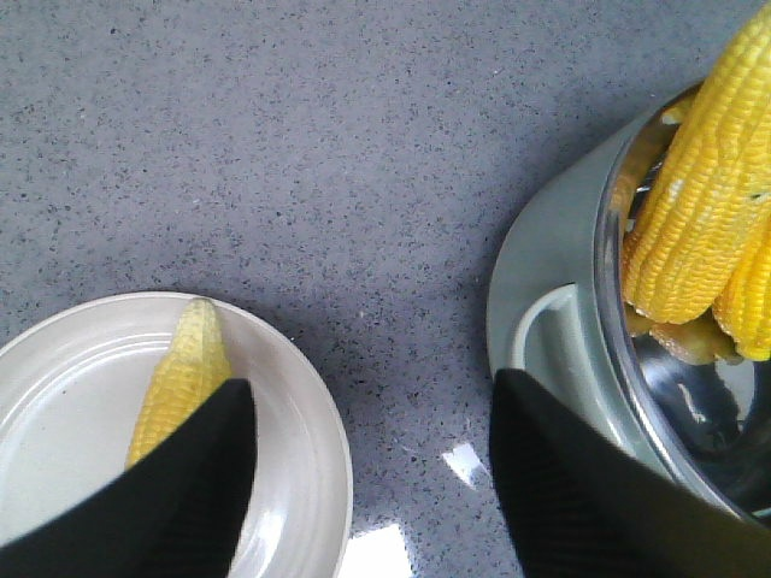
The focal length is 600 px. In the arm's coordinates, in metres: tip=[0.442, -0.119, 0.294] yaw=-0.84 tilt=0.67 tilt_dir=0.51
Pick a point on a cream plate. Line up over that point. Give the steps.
Cream plate: at (76, 373)
Where the gripper would land: (292, 426)
Gap right in the image: about -0.112 m
Gap up in the image: about 0.025 m
Image right, in the arm's axes = (cos(yaw), sin(yaw)) = (cos(-0.84), sin(-0.84)) = (0.667, -0.745)
Image up, in the arm's axes = (-sin(yaw), cos(yaw)) = (0.745, 0.667)
Move = gap right * image right + gap up * image up = -0.112 * (0.667, -0.745) + 0.025 * (0.745, 0.667) = (-0.056, 0.100) m
New position = tip + move = (0.442, -0.119) + (-0.056, 0.100) = (0.386, -0.019) m
Length of the move = sqrt((-0.056)^2 + 0.100^2) = 0.115 m
Lined up to begin with (within 0.02 m)? 0.115 >= 0.02, so no
